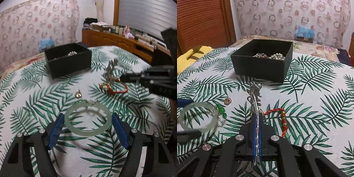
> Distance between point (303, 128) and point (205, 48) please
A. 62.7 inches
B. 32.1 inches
B. 32.1 inches
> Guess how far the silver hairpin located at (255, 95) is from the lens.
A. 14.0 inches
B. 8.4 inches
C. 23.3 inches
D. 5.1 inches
D. 5.1 inches
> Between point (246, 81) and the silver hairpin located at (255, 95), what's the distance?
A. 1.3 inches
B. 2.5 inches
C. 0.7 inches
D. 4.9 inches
D. 4.9 inches
